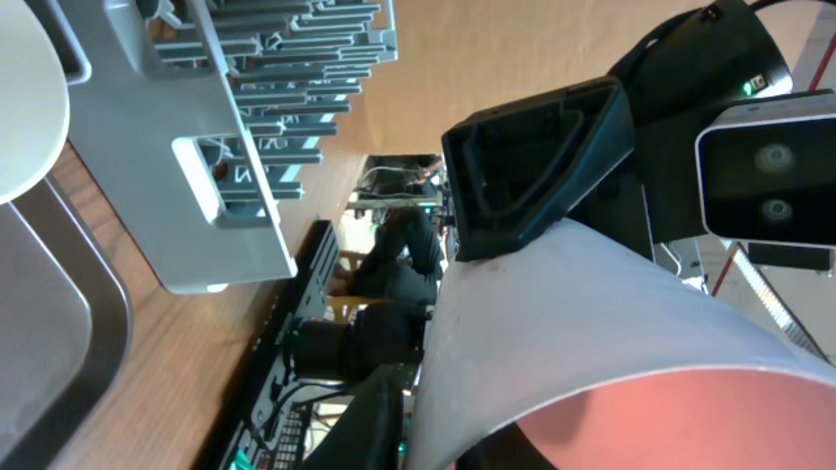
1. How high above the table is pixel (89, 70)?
34 mm
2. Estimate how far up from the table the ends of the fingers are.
210 mm
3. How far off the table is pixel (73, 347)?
0 mm
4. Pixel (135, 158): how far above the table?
33 mm
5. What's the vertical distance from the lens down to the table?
222 mm
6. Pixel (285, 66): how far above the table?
50 mm
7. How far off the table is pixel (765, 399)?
287 mm
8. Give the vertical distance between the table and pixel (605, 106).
264 mm
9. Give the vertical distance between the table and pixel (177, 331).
0 mm
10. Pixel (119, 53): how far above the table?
53 mm
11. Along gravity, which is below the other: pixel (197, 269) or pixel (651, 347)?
Pixel (197, 269)
